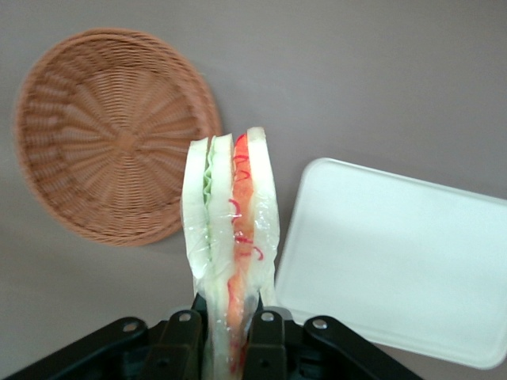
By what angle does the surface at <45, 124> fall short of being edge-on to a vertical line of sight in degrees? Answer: approx. 37 degrees
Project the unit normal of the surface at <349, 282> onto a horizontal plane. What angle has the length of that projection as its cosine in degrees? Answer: approx. 90 degrees
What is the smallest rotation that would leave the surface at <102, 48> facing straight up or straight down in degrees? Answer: approx. 60 degrees
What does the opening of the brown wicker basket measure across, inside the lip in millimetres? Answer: approx. 269 mm
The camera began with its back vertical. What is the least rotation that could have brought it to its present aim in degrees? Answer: approx. 81 degrees
